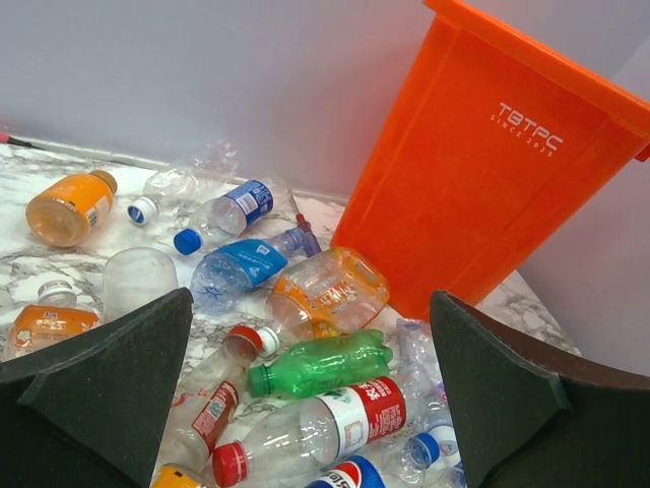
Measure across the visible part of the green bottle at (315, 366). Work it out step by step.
True size ≈ 15.7 cm
Opposite edges: (249, 385), (386, 346)
Size in the image = sqrt((386 - 249)^2 + (385 - 346)^2) = 142 px
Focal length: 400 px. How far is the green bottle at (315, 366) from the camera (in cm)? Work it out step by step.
Depth = focal length * true size / size in the image = 400 * 15.7 / 142 = 44.2 cm
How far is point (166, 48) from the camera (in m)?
0.540
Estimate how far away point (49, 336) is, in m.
0.322
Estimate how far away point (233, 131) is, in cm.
64.7
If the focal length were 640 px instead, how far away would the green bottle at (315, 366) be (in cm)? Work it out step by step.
Depth = focal length * true size / size in the image = 640 * 15.7 / 142 = 70.8 cm
